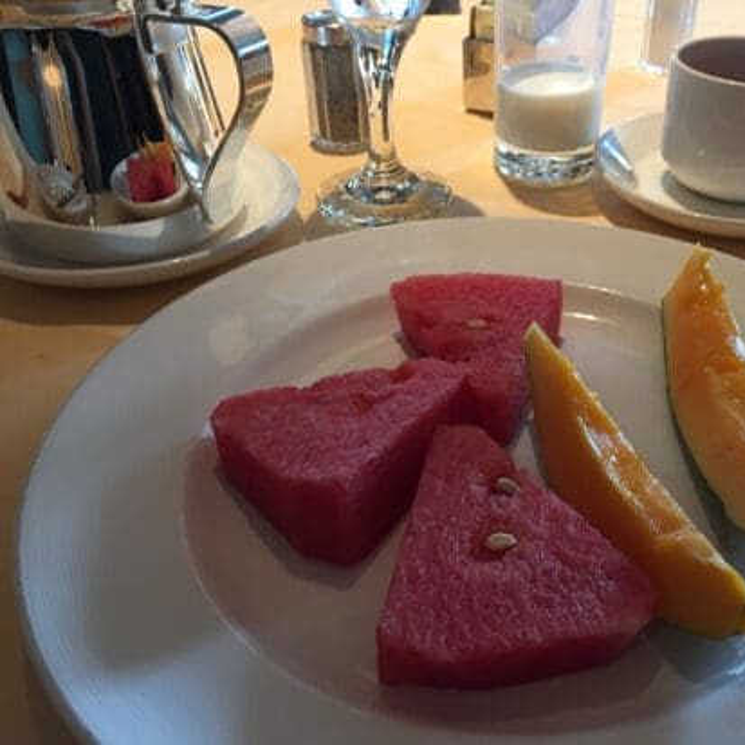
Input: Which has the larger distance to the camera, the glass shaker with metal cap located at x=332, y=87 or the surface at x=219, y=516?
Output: The glass shaker with metal cap located at x=332, y=87.
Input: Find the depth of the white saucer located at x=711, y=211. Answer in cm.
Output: Approx. 63.7 cm.
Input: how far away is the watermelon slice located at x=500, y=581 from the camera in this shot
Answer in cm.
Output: Approx. 44.9 cm.
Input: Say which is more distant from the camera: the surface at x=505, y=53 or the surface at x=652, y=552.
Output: The surface at x=505, y=53.
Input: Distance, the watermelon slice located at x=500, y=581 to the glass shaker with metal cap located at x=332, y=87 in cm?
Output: Approx. 34.1 cm.
